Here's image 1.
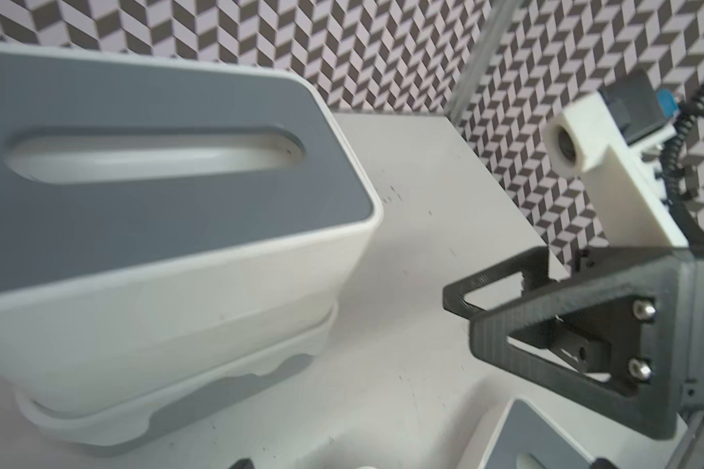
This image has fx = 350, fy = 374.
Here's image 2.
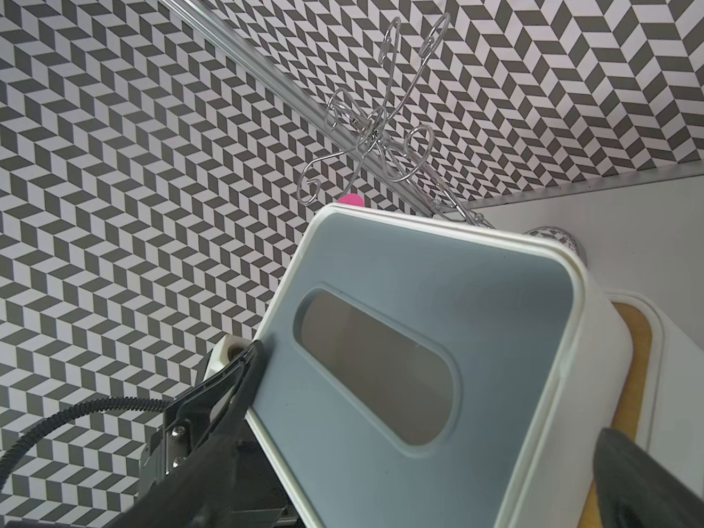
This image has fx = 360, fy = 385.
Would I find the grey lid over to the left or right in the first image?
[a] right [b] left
b
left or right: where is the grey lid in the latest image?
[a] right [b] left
a
